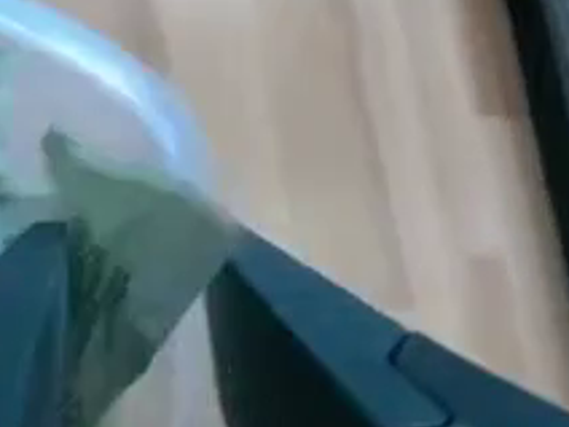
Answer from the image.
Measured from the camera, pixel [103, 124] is 142 mm away.
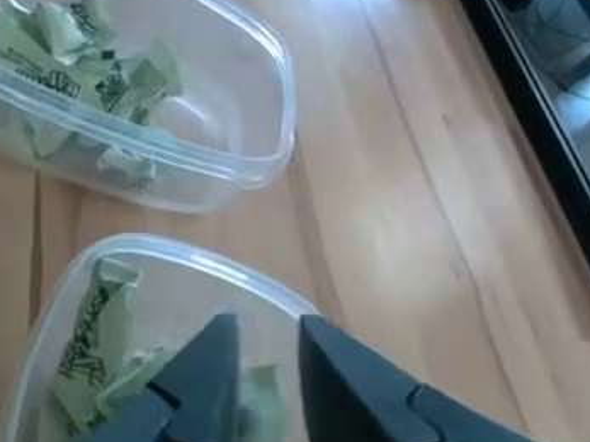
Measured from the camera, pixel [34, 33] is 198 mm away.
